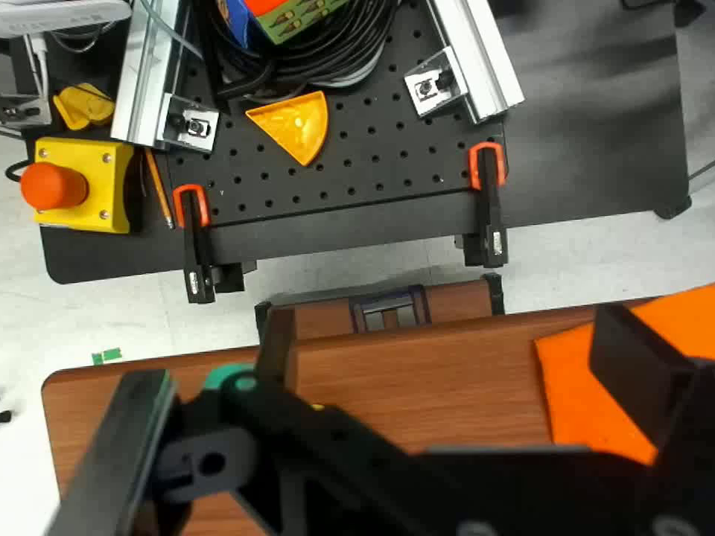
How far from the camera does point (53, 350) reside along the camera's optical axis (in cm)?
125.3

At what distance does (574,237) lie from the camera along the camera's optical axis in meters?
1.160

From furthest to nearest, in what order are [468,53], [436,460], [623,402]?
[468,53] > [623,402] > [436,460]

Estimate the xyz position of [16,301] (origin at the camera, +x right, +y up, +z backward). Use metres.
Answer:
(-0.785, -0.078, -1.249)

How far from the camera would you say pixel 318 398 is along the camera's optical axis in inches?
18.47

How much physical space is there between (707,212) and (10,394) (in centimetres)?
159.1

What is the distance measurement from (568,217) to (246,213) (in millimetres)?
289

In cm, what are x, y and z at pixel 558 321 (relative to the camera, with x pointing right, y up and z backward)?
(16.4, -4.4, -44.8)

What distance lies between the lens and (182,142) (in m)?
0.483

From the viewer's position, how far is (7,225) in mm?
1236

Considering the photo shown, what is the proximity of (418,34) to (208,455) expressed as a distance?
44.0cm

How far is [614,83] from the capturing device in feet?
1.536

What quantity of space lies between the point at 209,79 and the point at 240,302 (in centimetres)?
81.5

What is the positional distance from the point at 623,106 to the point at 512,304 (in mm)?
747

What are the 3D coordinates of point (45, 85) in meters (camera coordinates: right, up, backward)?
(-0.284, 0.167, -0.495)

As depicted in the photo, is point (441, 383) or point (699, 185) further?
point (699, 185)

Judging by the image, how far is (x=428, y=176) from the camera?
1.580ft

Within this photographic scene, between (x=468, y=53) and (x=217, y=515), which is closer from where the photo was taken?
(x=468, y=53)

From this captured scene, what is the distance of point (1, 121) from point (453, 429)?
0.498 metres

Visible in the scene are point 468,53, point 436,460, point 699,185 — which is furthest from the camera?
point 699,185

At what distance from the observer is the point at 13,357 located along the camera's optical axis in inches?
49.56

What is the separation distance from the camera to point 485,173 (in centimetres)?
45.7

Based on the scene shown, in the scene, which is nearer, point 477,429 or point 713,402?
point 713,402
